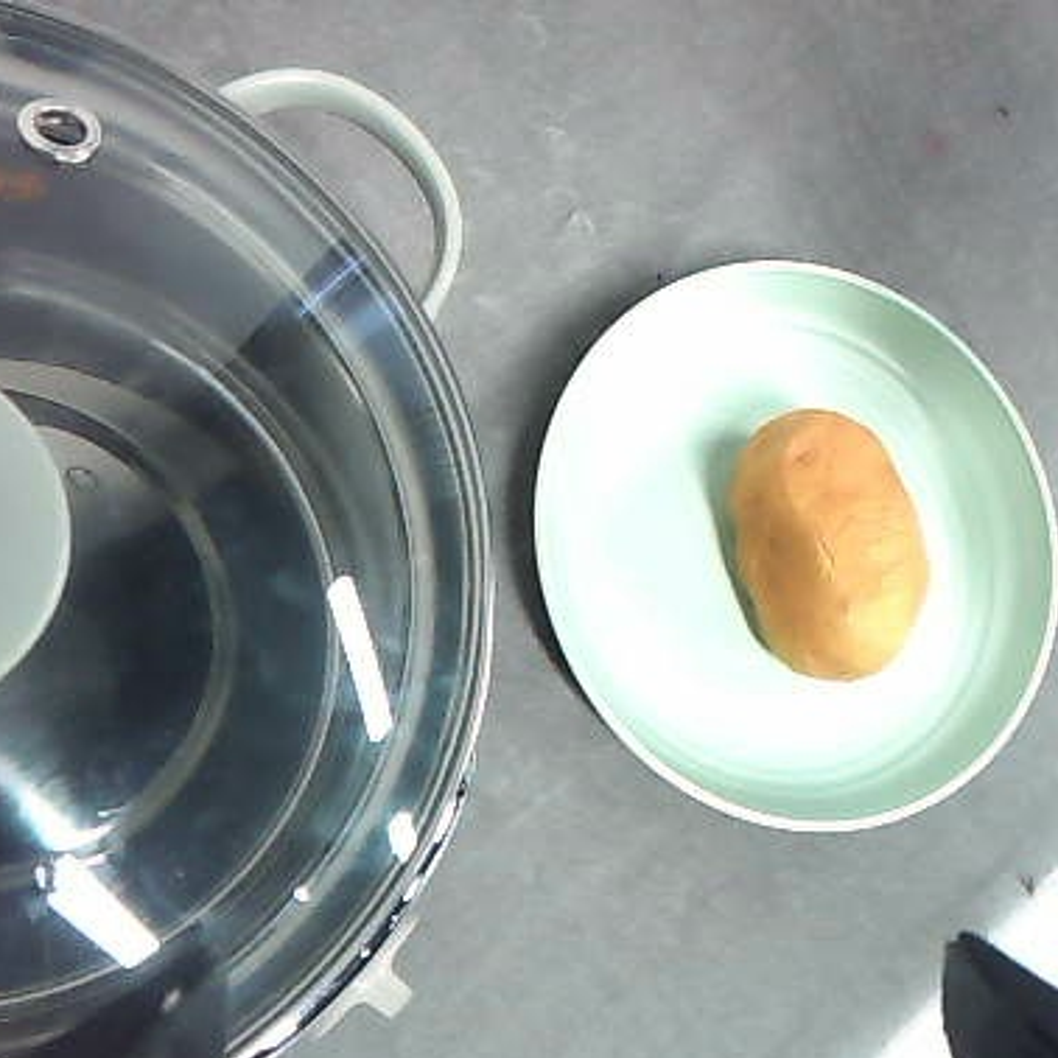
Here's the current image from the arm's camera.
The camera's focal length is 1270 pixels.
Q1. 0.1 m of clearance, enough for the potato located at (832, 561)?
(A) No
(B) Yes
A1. B

